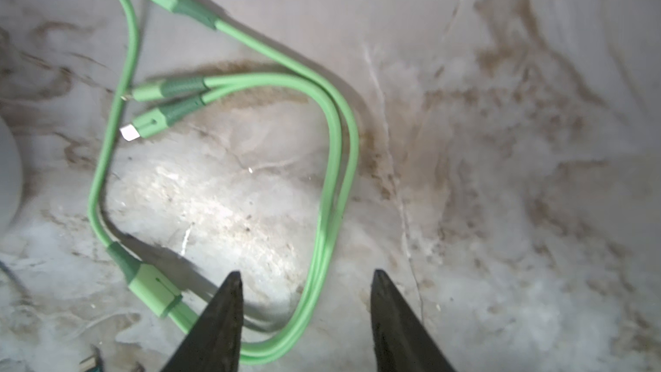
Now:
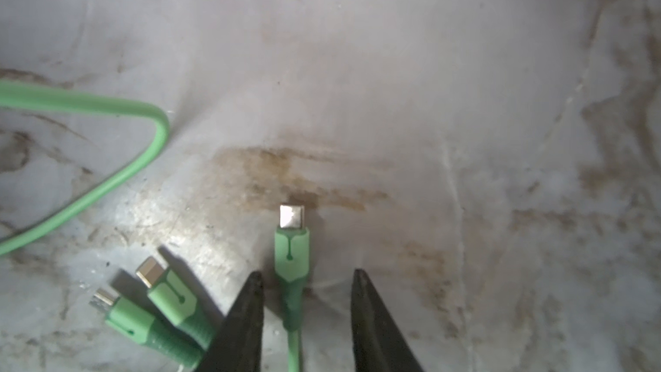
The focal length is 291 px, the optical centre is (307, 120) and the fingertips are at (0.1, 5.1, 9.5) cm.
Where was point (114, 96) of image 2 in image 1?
[122, 33]
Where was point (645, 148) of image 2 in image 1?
[531, 29]
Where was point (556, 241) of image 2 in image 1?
[462, 115]
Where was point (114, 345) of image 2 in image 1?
[140, 219]
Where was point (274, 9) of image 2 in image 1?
out of view
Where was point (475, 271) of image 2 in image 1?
[399, 145]
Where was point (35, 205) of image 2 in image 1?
[78, 119]
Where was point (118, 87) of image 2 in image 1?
[124, 26]
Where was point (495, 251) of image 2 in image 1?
[414, 127]
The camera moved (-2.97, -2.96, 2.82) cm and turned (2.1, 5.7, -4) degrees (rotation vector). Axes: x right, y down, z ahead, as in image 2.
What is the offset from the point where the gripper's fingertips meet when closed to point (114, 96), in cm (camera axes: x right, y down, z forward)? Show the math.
In image 1: (122, 33)
Lens distortion: small, but non-square pixels can throw off triangulation
Depth ~ 9.1 cm
Right of the camera = (x - centre x) * depth / focal length = (114 - 307) * 9.1 / 291 = -6.0 cm
Down from the camera = (y - centre y) * depth / focal length = (96 - 120) * 9.1 / 291 = -0.8 cm
Offset = (right, down, depth) - fingertips = (-6.0, -0.8, 9.1) - (0.1, 5.1, 9.5) = (-6.1, -5.9, -0.4) cm
Between the fingers? no
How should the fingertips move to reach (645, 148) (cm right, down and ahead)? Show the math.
In image 1: (531, 29)
Lens distortion: small
Corrected for the turn = (531, 29) rotated by (-2.1, -5.7, 4) degrees = (491, 60)
Disparity in x = 491 - 645 = -154 px
Pixels from centre = 491 - 307 = 184 px
Depth = (focal length * move right - pixels from centre * move ahead) / disparity = (291 * (-2.97) - 184 * 2.82) / (-154) = (-864.27 - 518.88) / (-154) = -1383.15 / (-154) = 9.0 cm
Right of the camera = (x - centre x) * depth / focal length = (645 - 307) * 9.0 / 291 = 10.5 cm
Down from the camera = (y - centre y) * depth / focal length = (148 - 120) * 9.0 / 291 = 0.9 cm
Offset = (right, down, depth) - fingertips = (10.5, 0.9, 9.0) - (0.1, 5.1, 9.5) = (10.4, -4.2, -0.5) cm
Between the fingers? no
